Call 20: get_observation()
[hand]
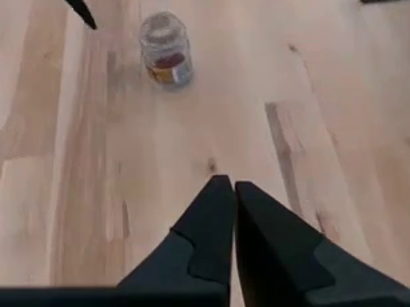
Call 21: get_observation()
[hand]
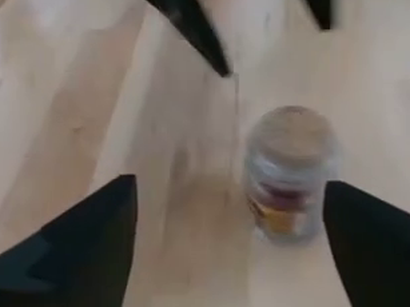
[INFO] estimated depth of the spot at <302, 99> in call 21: 279 mm
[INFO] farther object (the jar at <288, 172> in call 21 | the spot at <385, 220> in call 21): the jar at <288, 172> in call 21
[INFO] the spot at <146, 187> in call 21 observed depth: 237 mm
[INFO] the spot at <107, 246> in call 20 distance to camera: 311 mm
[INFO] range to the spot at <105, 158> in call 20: 349 mm
